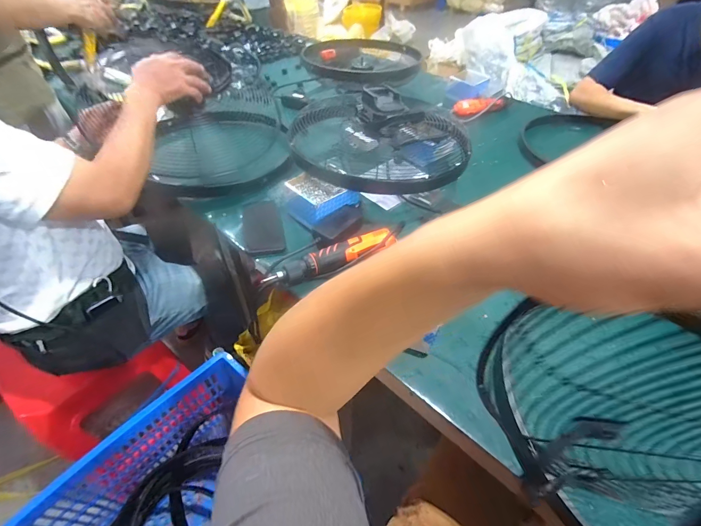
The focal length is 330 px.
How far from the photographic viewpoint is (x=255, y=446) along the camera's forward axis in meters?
0.219

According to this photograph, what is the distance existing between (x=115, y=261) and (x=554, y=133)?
4.754ft

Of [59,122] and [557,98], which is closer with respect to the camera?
[59,122]

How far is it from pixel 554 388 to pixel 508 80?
277.0 centimetres

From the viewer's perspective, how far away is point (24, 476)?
1.004m

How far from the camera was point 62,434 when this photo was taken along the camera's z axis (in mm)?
724

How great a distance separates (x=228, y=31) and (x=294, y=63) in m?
0.500

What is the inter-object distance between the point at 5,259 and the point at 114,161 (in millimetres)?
229

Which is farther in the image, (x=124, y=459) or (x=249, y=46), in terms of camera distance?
(x=249, y=46)

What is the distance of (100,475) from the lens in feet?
2.467

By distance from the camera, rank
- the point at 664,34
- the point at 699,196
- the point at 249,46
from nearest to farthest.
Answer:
the point at 699,196, the point at 664,34, the point at 249,46

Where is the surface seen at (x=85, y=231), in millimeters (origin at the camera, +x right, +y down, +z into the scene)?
(-507, -60, 631)

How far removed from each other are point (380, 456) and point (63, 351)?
93.0 cm

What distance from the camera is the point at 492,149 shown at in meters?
1.004

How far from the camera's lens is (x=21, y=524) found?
0.640 m

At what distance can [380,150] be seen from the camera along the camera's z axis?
0.913 meters

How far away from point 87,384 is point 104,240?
0.348m

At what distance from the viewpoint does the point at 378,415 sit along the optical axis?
1.123 meters

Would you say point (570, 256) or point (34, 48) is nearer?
point (570, 256)

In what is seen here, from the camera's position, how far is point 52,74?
3.909 feet

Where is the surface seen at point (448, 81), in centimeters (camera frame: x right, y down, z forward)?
(37.3, -69.3, 125.4)

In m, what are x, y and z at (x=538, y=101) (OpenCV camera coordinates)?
(1.341, -1.151, 2.343)

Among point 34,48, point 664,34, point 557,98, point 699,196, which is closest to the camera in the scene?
point 699,196
